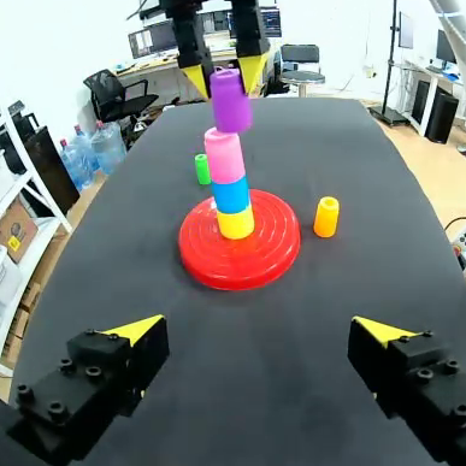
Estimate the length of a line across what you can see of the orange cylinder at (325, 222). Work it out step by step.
True size ≈ 6.0 cm
Endpoints: (323, 238), (330, 196)
Size in the image = √((330 - 323)² + (238 - 196)²) = 43 px
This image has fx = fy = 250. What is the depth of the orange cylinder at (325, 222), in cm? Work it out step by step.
Distance from the camera = focal length × true size / size in the image = 250 × 6.0 / 43 = 34.9 cm
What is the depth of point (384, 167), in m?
0.471
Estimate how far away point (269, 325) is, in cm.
27.6
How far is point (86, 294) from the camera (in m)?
0.309
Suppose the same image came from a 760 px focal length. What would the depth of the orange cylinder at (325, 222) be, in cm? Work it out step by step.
Distance from the camera = focal length × true size / size in the image = 760 × 6.0 / 43 = 106.0 cm
